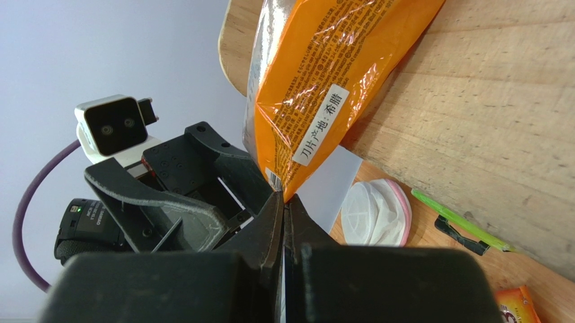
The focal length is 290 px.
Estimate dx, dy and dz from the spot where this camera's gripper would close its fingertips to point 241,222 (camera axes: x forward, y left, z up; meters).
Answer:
(0.086, 0.033, -0.033)

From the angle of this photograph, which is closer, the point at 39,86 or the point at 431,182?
the point at 431,182

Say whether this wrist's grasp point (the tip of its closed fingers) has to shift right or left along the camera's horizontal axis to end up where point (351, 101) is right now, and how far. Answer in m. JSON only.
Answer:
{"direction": "right", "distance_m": 0.026}

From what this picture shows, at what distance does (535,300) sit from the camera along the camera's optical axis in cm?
38.9

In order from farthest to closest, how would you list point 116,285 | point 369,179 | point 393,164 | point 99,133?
point 369,179 > point 99,133 > point 393,164 > point 116,285

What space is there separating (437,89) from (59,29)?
66.4cm

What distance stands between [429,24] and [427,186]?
56mm

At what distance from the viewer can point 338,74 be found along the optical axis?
107 mm

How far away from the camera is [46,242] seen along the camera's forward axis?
0.676 metres

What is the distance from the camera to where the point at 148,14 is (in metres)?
0.552

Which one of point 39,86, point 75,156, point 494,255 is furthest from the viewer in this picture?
point 75,156

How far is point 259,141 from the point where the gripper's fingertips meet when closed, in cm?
3.5

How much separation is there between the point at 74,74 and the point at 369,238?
67.3 cm

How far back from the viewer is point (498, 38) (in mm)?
76

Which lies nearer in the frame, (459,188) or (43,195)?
(459,188)

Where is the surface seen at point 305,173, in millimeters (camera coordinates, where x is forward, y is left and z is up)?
(120, -9, -5)

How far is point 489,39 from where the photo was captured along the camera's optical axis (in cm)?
7.8

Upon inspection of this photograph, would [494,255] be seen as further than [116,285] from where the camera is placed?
Yes

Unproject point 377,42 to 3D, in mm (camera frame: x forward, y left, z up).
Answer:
(101, -33, 41)

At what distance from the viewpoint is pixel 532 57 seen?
67mm

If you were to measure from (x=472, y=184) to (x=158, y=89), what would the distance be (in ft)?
2.107

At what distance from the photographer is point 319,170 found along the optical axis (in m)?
0.816

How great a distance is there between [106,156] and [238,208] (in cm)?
11.7

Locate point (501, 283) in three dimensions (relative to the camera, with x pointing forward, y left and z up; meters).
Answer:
(0.428, -0.325, -0.184)

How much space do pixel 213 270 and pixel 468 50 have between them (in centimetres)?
9.1

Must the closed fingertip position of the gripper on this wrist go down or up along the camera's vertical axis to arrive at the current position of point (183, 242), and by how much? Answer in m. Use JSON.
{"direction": "down", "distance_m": 0.032}

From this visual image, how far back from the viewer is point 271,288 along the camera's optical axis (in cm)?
5.4
